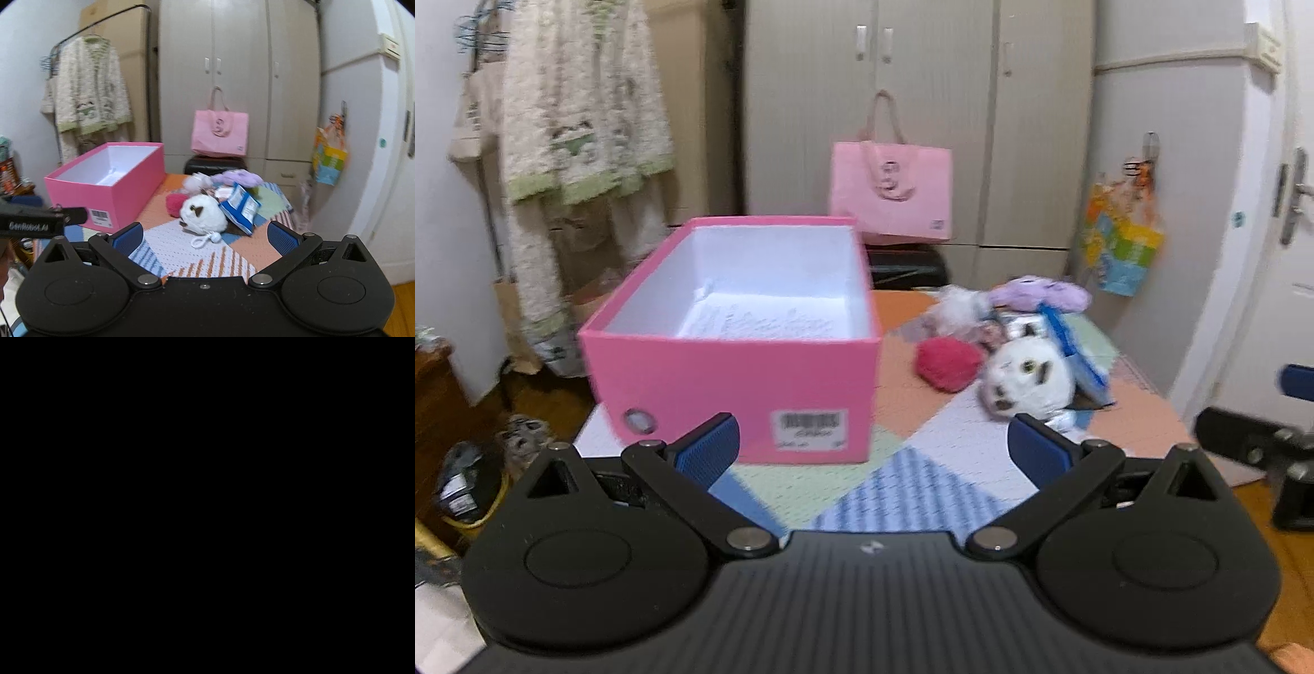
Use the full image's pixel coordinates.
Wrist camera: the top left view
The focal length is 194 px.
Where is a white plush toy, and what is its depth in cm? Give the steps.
Location: (204, 214)
Endpoints: (191, 197), (214, 242)
Apparent size = sqrt((214 - 191)**2 + (242 - 197)**2) = 51 px
True size ~ 9.3 cm
Depth = focal length * true size / apparent size = 194 * 9.3 / 51 = 35.4 cm
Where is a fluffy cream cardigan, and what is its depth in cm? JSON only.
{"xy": [91, 88], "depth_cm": 92.4}
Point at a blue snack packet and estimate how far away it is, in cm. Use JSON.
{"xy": [240, 207], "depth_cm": 37.5}
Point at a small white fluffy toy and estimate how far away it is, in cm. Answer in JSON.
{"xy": [196, 181], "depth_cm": 46.8}
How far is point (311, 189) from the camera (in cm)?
116.8
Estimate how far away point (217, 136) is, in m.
1.092
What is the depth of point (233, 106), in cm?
112.5
